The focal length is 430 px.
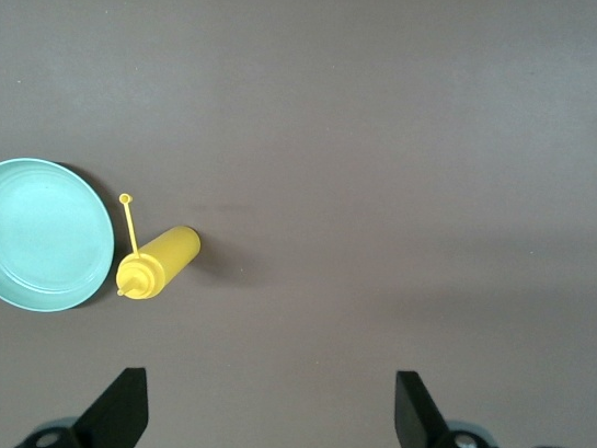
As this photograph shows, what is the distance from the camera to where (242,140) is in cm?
52.4

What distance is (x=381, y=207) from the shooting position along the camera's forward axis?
0.532m

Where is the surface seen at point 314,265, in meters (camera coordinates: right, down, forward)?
(0.021, 0.054, 0.549)

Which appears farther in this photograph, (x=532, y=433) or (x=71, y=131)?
(x=532, y=433)

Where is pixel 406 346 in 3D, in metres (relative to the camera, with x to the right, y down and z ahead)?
(0.146, 0.165, 0.566)

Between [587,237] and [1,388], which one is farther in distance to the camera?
[1,388]

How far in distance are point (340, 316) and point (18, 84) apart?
50.0 centimetres

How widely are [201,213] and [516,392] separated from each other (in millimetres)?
490

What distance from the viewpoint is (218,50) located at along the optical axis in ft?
1.658

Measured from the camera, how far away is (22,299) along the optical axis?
0.557 m

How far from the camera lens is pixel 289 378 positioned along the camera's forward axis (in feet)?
1.912

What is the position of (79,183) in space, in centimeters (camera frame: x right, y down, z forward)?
(-27.3, -5.0, 52.7)

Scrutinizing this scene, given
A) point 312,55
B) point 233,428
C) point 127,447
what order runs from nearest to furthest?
point 127,447 → point 312,55 → point 233,428

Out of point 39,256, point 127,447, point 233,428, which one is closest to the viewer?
point 127,447

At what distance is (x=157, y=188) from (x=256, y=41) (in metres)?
0.220

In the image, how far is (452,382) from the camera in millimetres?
574

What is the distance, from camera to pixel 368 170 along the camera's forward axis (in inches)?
20.62

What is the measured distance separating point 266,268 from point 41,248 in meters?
0.298

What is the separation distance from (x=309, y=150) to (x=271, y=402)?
351 mm

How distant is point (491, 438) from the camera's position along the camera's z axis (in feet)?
1.928

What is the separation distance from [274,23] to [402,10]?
0.491ft

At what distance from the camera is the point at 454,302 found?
552 mm

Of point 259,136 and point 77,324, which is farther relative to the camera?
point 77,324
